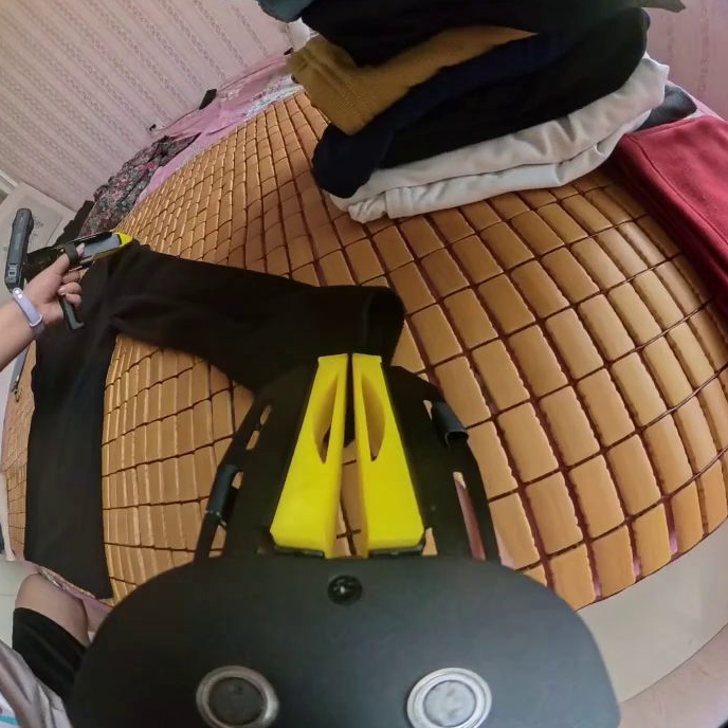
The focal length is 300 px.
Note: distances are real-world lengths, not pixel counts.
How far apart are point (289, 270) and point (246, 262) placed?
0.056m

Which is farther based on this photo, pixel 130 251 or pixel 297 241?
pixel 130 251

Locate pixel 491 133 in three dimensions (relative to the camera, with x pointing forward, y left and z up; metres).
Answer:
(0.139, -0.079, 0.138)

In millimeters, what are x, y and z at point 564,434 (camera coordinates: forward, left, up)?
(115, -91, -32)

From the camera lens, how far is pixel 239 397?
0.625 ft

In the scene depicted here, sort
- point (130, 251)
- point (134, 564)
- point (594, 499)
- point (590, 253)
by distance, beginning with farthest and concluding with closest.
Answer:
1. point (130, 251)
2. point (134, 564)
3. point (590, 253)
4. point (594, 499)

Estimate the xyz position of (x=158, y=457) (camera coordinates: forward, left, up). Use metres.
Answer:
(0.200, 0.166, -0.077)

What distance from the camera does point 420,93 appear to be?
11.5 cm

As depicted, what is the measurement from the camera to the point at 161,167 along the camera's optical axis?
1.867ft

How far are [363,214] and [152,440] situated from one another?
24.6 centimetres

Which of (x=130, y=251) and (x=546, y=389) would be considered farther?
(x=130, y=251)

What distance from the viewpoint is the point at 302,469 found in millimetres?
71

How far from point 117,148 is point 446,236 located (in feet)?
6.020

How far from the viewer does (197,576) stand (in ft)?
0.140

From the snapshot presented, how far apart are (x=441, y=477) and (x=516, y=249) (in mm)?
145

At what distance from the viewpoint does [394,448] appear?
3.05 inches

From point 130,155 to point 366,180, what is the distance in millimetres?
1775

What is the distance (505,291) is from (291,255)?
6.29 inches

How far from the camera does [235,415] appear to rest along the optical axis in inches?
7.36

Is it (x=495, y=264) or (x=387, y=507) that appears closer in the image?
(x=387, y=507)

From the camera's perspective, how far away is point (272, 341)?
192 mm

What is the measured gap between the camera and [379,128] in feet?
0.434

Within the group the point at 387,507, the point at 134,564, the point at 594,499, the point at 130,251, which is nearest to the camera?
the point at 387,507
